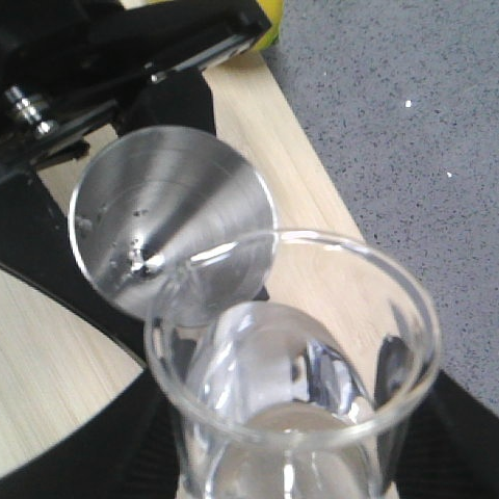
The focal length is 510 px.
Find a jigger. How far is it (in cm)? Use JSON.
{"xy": [168, 192], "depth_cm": 12.3}
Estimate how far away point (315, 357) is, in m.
0.107
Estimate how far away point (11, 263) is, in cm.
11.2
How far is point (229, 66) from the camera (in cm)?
28.9
